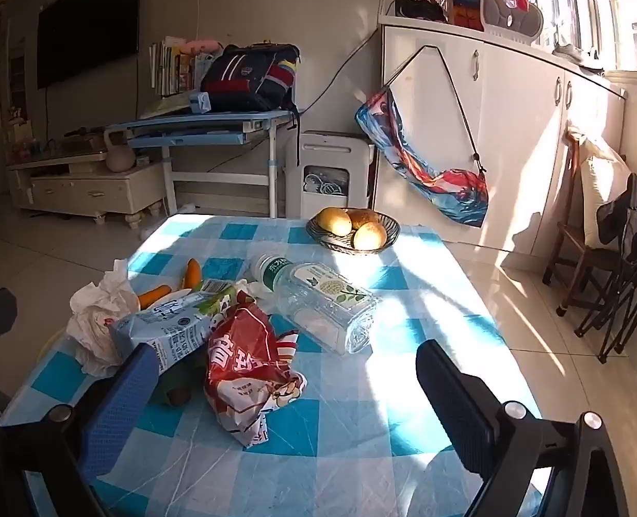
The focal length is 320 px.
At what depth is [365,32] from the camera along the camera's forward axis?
1.16 m

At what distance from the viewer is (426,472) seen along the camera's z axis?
0.18 m

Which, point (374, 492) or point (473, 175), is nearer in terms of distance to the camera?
point (374, 492)

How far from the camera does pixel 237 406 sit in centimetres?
19.0

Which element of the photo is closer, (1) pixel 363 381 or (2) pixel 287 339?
(1) pixel 363 381

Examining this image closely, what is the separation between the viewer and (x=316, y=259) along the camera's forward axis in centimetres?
45.1

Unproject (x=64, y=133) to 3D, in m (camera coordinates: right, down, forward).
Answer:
(-1.900, -0.965, 1.693)

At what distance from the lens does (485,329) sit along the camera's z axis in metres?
0.33

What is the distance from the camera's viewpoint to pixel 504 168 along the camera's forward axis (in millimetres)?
1105

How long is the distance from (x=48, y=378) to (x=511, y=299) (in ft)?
4.55

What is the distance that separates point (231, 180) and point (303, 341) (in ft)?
4.07

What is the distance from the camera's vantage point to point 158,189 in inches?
60.48

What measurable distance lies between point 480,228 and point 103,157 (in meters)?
1.87

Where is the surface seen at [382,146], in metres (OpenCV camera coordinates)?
(0.247, -0.420, 1.131)

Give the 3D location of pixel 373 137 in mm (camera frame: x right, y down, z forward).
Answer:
(212, -452, 1121)

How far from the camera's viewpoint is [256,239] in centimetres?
49.3

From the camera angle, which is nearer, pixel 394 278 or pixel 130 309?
pixel 130 309

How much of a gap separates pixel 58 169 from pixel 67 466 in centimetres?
227.6

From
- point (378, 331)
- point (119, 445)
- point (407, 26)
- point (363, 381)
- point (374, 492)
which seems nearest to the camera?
point (119, 445)

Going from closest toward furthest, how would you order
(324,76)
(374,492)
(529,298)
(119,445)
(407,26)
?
(119,445) < (374,492) < (407,26) < (529,298) < (324,76)

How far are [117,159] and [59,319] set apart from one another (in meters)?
0.89

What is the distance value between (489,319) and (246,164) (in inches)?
57.07

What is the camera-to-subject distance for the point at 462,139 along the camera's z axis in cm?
108.7
